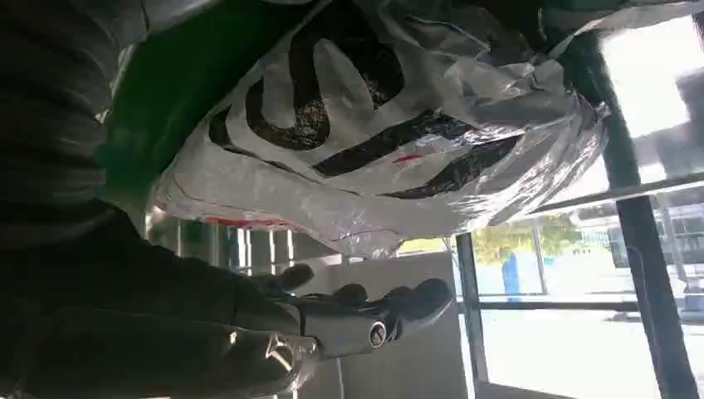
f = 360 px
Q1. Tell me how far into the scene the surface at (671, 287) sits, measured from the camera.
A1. about 2.30 metres

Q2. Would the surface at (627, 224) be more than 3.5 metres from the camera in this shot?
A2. nope

